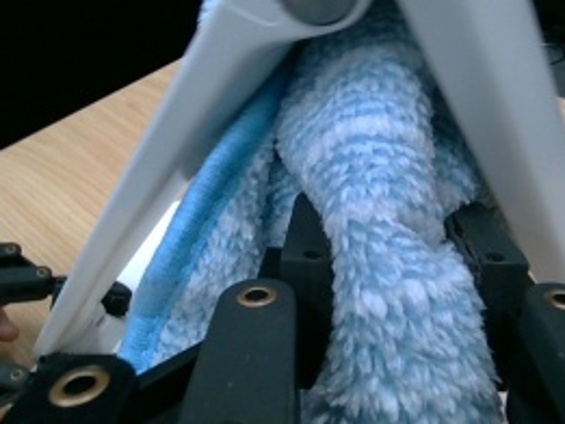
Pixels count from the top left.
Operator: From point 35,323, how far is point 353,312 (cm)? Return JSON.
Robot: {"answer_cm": 31.7}
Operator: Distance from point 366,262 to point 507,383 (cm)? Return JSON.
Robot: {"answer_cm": 3.1}
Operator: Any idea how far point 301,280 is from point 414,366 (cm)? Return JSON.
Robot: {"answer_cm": 2.2}
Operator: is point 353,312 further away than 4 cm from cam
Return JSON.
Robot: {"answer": true}
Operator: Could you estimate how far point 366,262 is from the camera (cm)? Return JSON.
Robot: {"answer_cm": 7.4}
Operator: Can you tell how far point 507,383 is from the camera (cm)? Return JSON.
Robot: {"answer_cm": 7.2}
